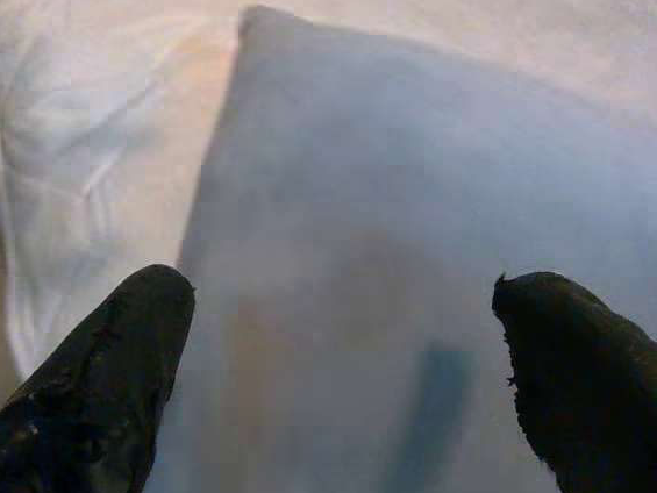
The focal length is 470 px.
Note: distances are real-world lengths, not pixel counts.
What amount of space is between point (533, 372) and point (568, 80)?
54.0cm

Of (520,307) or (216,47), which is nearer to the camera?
(520,307)

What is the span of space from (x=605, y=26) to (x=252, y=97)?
57.0 cm

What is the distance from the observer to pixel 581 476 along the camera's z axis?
3.00 inches

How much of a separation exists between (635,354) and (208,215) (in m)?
0.24

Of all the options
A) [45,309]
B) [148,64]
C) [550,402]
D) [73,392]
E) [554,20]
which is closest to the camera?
[73,392]

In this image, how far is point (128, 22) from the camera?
34.6 cm

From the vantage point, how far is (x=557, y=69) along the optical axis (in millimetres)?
543

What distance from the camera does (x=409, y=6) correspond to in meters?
0.49

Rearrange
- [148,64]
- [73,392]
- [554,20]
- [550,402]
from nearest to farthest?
1. [73,392]
2. [550,402]
3. [148,64]
4. [554,20]

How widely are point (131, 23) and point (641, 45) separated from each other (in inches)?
25.91

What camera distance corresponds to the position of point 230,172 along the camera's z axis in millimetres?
290

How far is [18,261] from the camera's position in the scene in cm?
28.3

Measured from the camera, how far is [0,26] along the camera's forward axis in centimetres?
33.7

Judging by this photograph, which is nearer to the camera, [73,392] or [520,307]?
[73,392]

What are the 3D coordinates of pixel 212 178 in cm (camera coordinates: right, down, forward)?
(-7.1, -4.1, 28.7)

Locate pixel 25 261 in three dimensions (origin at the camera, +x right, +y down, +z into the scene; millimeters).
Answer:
(-184, 9, 281)

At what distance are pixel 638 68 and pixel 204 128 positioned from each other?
1.933 ft

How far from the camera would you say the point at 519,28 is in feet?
1.85

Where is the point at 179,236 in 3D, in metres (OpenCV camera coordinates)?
(-0.085, -0.005, 0.268)

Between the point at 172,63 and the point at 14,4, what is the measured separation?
0.413ft

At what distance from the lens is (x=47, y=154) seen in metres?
0.30

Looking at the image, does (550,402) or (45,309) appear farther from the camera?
(45,309)
